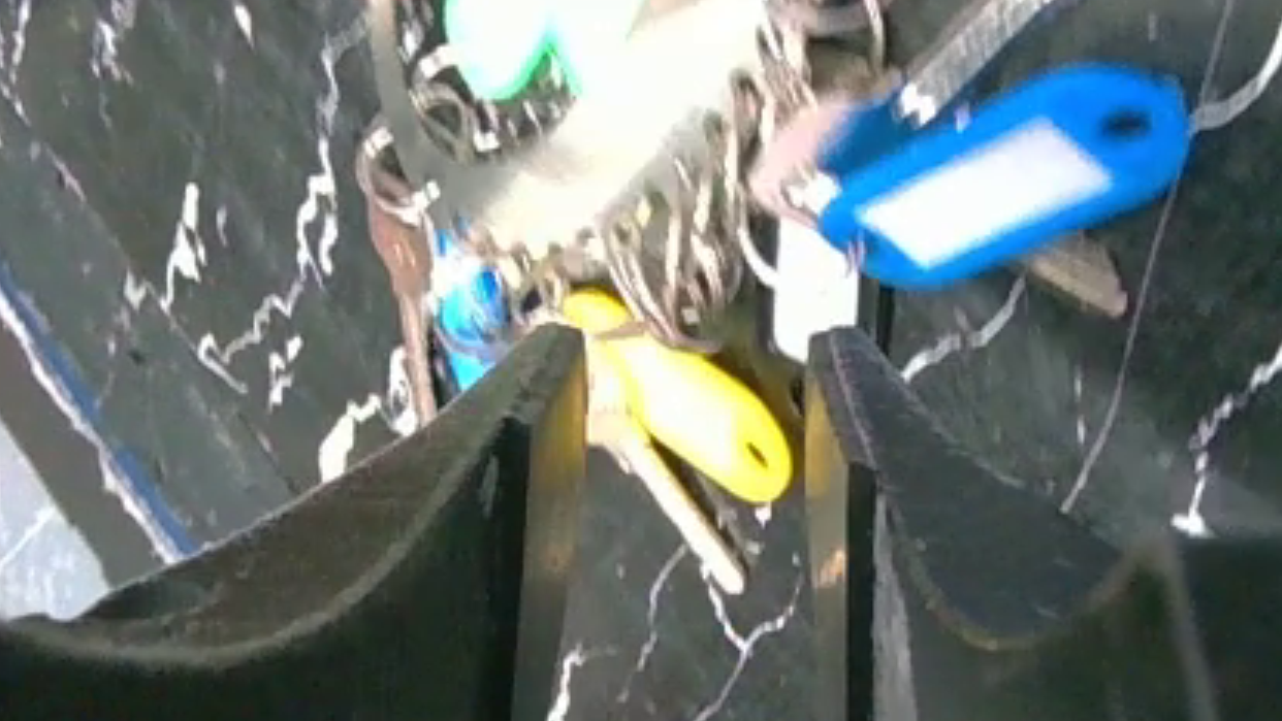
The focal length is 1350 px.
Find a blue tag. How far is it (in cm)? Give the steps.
Pixel: (1060, 156)
Opposite edges: (977, 110), (1036, 247)
Span in the image = sqrt((1036 - 977)**2 + (247 - 110)**2) = 149 px
Physical span ~ 1.8 cm
Depth = focal length * physical span / span in the image = 1350 * 1.8 / 149 = 16.3 cm
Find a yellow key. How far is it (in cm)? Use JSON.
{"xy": [695, 410], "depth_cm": 20.9}
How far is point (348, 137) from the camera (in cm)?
26.0
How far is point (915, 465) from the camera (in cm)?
9.9
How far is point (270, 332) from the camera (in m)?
0.300
